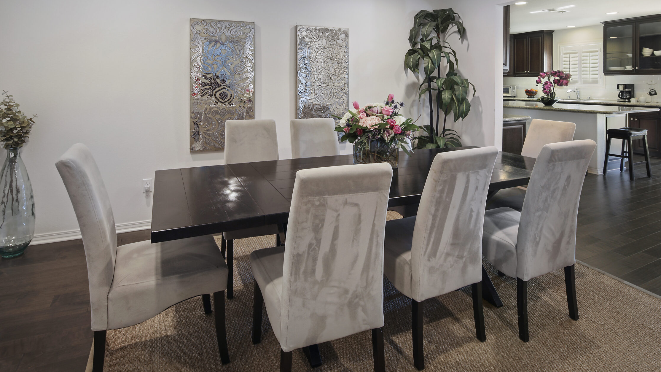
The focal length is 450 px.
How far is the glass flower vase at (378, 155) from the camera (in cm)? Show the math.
Opposite edges: (353, 150), (398, 155)
Actual span ≈ 26.0 cm
Apparent span = √((398 − 353)² + (155 − 150)²) = 45 px
Distance = focal length × actual span ÷ apparent span = 450 × 26.0 ÷ 45 = 260.0 cm
